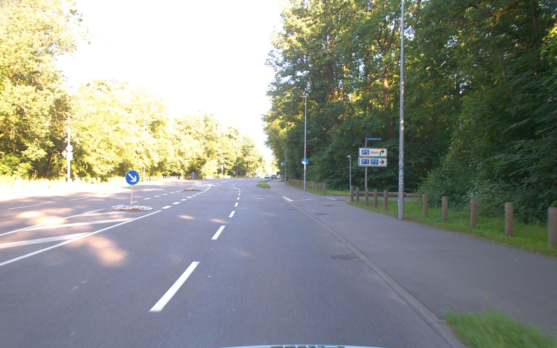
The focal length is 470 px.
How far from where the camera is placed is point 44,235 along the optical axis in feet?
36.6

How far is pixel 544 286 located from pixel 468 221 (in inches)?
275

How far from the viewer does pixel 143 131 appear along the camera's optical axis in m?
67.7

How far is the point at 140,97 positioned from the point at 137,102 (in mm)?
1199

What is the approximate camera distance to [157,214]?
17.7m

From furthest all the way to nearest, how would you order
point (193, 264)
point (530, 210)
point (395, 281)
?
point (530, 210) > point (193, 264) > point (395, 281)

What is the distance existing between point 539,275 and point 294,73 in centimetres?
4914

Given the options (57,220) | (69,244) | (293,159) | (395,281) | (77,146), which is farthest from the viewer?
(293,159)

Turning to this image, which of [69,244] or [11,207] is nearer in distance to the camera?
[69,244]

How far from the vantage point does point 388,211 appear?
62.9 ft

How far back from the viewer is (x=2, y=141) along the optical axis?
128 feet

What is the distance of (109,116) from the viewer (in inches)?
2152

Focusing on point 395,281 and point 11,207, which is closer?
point 395,281

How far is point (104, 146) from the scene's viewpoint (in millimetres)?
52122

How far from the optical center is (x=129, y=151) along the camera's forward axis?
5723cm

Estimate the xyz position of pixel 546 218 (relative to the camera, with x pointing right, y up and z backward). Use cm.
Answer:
(691, -119, -1230)

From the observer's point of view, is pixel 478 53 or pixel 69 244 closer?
pixel 69 244

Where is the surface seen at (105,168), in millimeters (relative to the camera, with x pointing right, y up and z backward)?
(-19375, 295, -51026)

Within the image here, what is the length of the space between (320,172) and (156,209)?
90.5ft

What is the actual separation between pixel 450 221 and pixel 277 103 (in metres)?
43.7

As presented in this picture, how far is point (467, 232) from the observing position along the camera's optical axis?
12094 mm

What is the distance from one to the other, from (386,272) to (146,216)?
36.8 feet

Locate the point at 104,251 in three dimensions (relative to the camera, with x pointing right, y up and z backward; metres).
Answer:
(-3.57, -1.53, -9.35)
